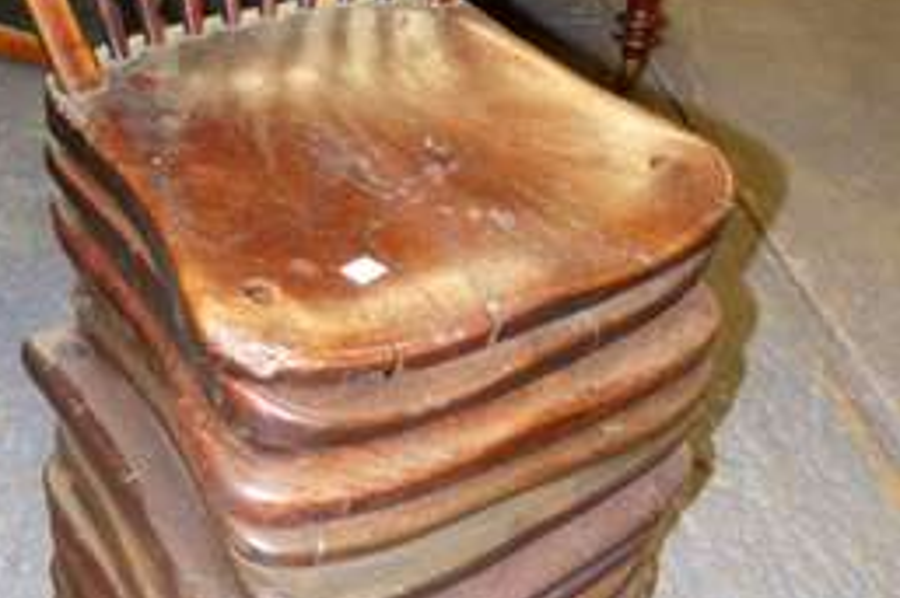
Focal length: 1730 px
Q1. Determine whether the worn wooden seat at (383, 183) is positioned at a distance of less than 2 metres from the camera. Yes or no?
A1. Yes

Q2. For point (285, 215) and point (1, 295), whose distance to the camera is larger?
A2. Point (1, 295)

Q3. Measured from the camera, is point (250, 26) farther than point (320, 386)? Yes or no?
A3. Yes

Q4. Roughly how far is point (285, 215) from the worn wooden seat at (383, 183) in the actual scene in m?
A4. 0.071 metres

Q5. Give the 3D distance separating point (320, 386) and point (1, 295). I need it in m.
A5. 0.805 metres

